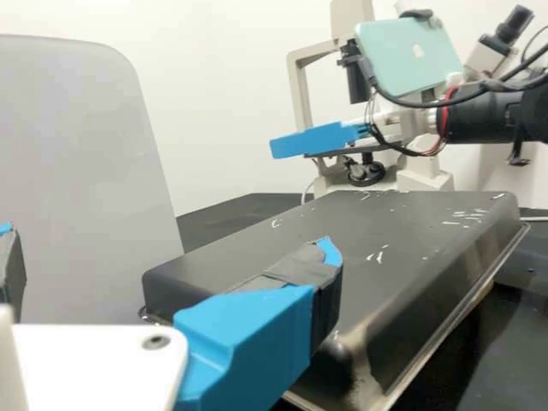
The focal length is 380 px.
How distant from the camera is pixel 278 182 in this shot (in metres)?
1.267

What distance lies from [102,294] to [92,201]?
0.318ft

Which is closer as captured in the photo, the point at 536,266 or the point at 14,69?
the point at 14,69

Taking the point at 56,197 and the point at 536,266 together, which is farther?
the point at 536,266

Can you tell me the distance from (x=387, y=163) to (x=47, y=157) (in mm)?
583

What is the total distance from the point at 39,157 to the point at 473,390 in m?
0.426

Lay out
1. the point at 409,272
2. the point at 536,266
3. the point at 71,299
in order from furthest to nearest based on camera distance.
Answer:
the point at 536,266 > the point at 71,299 > the point at 409,272

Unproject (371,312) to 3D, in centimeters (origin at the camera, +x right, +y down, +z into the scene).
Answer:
(6.5, 7.0, 25.3)

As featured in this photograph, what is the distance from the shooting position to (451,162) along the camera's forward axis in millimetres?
781

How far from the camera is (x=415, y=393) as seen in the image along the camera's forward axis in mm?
329

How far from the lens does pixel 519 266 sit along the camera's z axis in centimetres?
50.4

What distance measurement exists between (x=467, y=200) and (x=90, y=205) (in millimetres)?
416

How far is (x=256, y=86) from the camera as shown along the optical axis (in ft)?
3.962

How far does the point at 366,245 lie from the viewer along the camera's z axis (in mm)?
371

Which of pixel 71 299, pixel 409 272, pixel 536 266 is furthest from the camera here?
pixel 536 266

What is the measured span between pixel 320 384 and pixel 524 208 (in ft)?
2.125

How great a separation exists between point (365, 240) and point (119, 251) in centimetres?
25.8

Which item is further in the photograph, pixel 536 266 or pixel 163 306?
pixel 536 266

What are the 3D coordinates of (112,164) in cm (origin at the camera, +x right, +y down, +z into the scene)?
(-16.7, -4.4, 40.5)

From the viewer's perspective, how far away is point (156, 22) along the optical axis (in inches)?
44.46

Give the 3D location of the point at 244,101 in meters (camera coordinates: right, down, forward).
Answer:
(-0.091, -0.346, 1.258)

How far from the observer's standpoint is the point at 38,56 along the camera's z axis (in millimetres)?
354

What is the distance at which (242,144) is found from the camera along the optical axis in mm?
1320
